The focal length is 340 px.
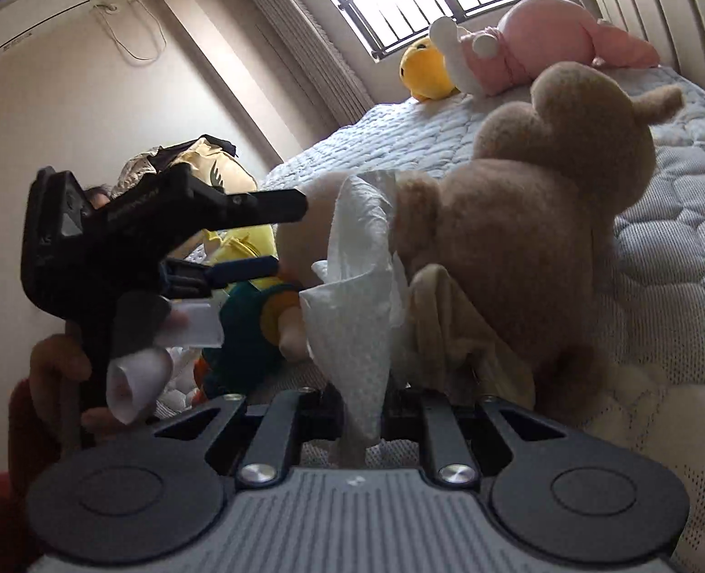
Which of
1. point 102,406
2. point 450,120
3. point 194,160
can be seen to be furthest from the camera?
point 194,160

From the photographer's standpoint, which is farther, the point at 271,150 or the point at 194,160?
the point at 271,150

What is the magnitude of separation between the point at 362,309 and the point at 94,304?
15.8cm

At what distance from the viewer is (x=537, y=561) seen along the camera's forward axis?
0.03m

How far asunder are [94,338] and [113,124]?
1.86 m

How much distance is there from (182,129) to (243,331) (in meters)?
1.88

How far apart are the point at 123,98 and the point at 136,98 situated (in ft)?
0.28

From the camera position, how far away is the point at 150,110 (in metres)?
1.49

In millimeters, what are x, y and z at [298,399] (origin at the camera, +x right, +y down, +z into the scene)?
(-15, 31, 88)

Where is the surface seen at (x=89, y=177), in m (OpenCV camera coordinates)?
(-1.311, -0.552, 1.246)

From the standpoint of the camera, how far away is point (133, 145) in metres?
1.42

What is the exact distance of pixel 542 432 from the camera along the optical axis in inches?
2.59

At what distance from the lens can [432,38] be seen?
0.64 m

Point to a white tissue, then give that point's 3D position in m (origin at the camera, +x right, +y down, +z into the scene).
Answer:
[356, 302], at (0.001, 0.005, 0.103)

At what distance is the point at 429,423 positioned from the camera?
0.245ft

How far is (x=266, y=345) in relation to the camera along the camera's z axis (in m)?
0.30

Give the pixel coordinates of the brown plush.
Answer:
(530,243)

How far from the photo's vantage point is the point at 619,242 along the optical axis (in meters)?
0.19

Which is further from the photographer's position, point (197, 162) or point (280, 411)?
point (197, 162)
